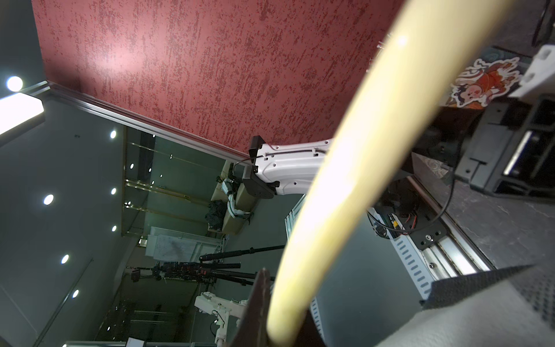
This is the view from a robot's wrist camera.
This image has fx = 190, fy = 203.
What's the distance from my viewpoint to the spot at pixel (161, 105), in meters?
0.60

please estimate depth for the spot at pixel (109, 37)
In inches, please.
19

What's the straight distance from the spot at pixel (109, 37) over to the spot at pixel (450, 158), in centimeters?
73

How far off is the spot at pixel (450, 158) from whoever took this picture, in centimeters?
20

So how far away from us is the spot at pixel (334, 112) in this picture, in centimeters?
66

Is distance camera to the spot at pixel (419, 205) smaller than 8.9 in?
no

